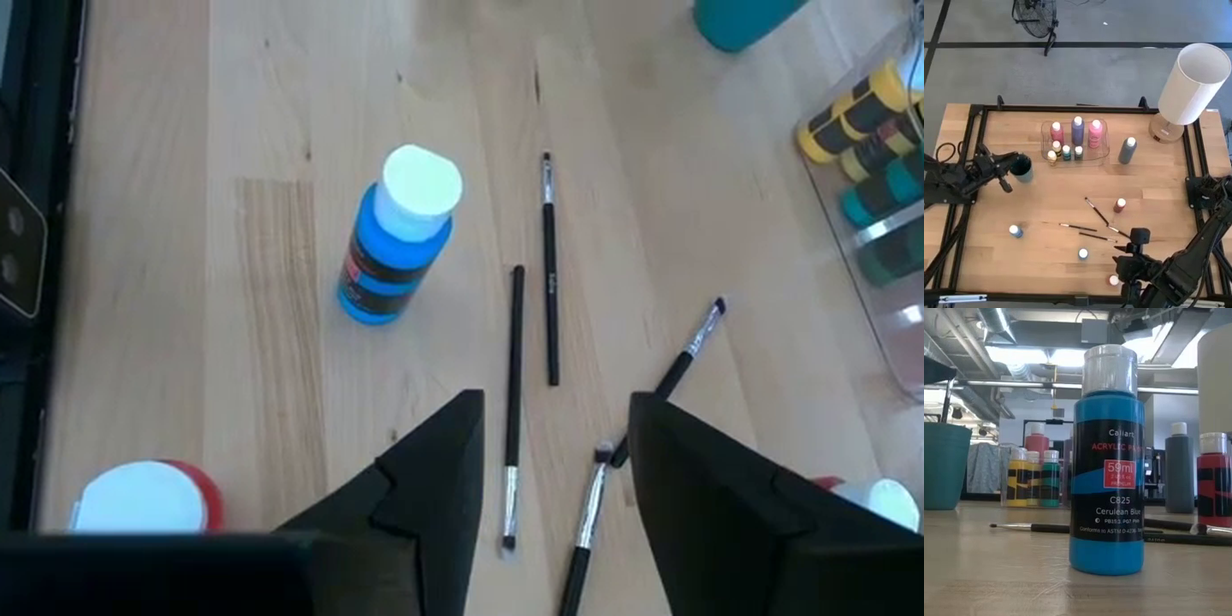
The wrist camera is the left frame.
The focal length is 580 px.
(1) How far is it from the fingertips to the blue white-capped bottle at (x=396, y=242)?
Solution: roughly 117 mm
